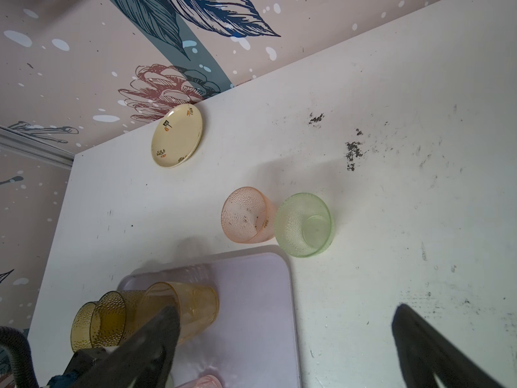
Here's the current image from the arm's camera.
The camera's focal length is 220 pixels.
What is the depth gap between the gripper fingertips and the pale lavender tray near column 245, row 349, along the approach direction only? Around 12.9 centimeters
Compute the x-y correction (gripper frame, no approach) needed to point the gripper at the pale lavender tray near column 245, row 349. Left: 6.2 centimeters, down: 25.3 centimeters
